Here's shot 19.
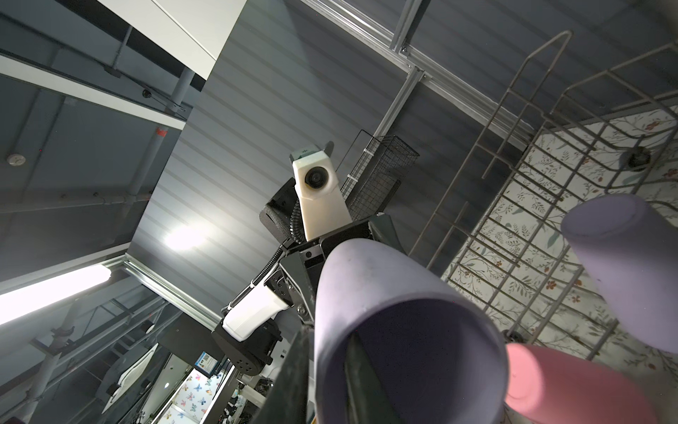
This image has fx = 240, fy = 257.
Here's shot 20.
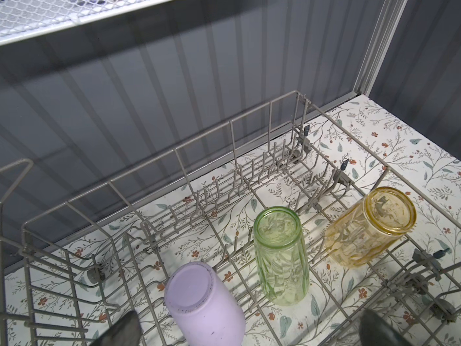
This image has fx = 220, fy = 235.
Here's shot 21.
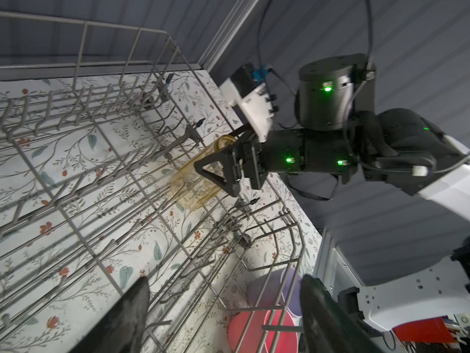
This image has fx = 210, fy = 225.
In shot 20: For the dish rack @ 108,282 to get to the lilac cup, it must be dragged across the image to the right.
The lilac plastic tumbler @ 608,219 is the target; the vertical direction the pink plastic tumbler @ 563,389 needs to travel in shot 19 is up.
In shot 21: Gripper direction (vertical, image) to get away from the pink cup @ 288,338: up.
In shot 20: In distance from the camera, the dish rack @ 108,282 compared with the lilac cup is farther.
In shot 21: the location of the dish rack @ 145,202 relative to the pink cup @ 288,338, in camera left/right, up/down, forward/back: 25.4cm to the left, 21.4cm up and 2.3cm forward
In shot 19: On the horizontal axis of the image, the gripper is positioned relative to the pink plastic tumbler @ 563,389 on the left.
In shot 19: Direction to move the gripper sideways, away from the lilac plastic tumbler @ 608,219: left.
